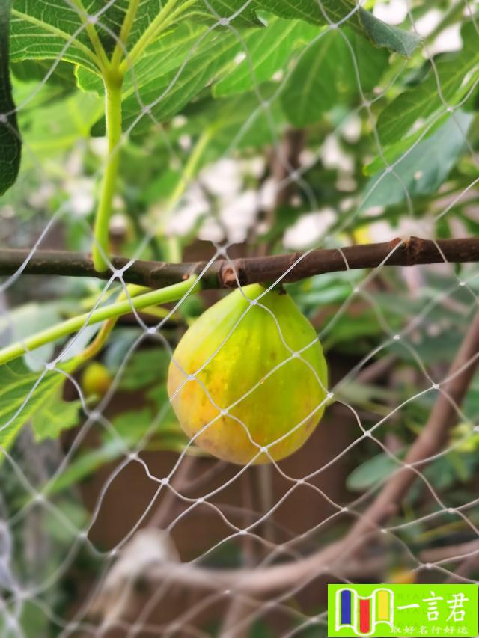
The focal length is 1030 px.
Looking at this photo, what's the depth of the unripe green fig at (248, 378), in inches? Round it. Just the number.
12
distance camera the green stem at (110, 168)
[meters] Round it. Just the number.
0.30
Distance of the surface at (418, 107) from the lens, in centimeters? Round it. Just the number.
33
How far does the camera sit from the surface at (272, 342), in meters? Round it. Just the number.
0.29
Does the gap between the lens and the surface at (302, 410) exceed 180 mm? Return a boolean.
true
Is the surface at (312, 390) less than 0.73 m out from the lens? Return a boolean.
true
